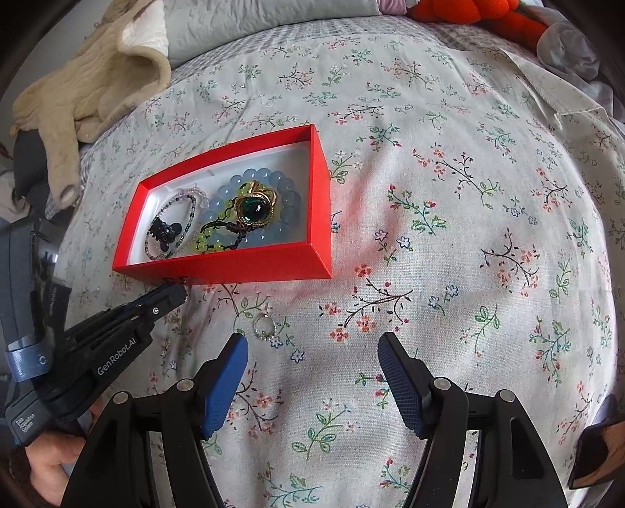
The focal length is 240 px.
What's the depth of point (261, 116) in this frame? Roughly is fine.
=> The distance from the camera to point (261, 116) is 25 centimeters.
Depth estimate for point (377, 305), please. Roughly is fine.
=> Point (377, 305) is at a depth of 15 centimeters.
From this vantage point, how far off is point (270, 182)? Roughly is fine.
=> Measured from the camera, point (270, 182) is 15 centimeters away.
